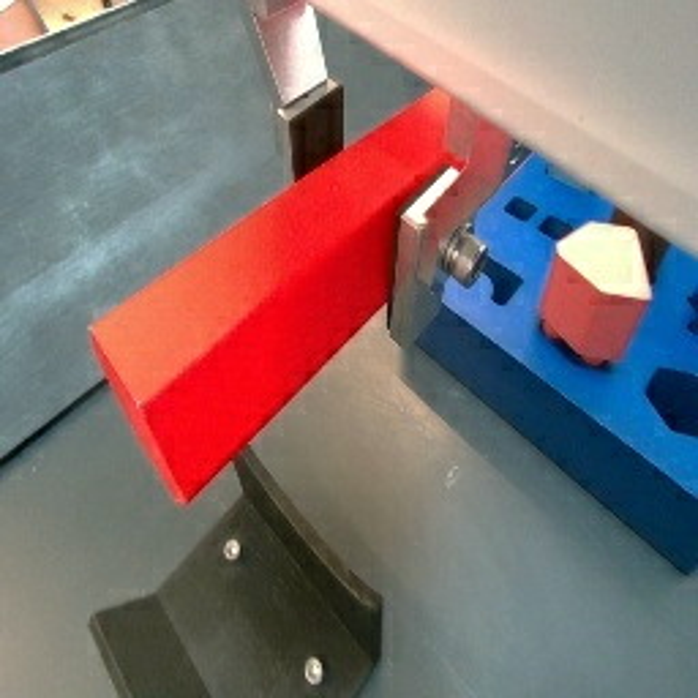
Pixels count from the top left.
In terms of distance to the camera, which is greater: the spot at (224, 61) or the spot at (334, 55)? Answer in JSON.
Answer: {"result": "spot at (334, 55)"}
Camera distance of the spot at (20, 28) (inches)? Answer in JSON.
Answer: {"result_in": 27.8}
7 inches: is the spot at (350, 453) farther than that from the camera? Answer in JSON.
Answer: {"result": true}
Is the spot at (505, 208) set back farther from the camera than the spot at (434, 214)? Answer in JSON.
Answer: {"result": true}
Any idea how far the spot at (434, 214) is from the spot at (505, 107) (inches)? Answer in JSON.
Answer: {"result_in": 1.9}
